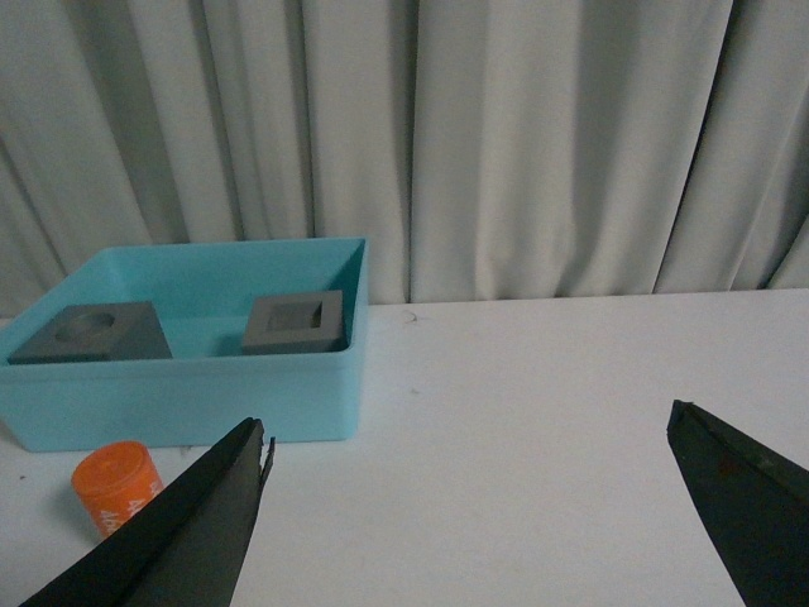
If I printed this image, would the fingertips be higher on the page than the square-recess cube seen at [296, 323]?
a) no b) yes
a)
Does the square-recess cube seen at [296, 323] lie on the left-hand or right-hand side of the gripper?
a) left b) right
a)
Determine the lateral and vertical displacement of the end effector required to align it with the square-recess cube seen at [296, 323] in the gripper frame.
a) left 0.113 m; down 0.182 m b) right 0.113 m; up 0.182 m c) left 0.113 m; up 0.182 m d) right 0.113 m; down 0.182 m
a)
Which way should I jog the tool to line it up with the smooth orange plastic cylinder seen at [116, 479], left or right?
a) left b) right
a)
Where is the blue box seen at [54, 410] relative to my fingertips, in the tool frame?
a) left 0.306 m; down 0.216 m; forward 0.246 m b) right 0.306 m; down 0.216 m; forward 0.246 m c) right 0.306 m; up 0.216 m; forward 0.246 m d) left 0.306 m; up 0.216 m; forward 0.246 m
a)
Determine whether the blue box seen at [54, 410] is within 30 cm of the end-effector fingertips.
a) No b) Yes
a)
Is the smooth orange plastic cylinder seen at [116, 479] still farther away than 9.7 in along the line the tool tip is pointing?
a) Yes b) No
b)
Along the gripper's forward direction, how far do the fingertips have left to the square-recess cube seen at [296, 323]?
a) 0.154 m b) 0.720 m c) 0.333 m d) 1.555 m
c)
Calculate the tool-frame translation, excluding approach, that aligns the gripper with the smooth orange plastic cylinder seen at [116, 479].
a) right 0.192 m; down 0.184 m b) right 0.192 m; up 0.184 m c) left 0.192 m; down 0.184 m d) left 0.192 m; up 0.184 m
c)
